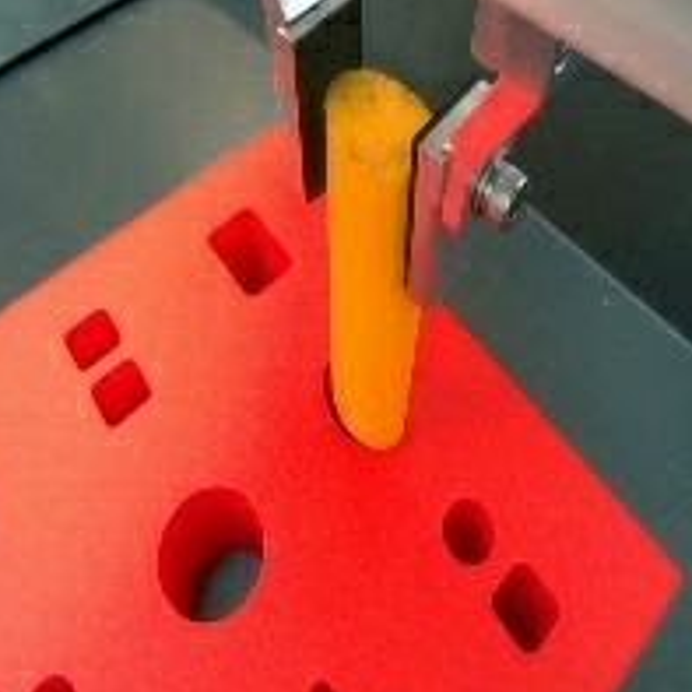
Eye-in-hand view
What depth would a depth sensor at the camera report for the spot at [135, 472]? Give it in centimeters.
19.6 centimeters

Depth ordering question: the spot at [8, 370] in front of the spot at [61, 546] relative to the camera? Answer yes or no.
No

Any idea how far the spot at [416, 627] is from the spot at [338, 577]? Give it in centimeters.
2.7 centimeters

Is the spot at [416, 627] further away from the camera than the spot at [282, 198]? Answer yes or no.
No

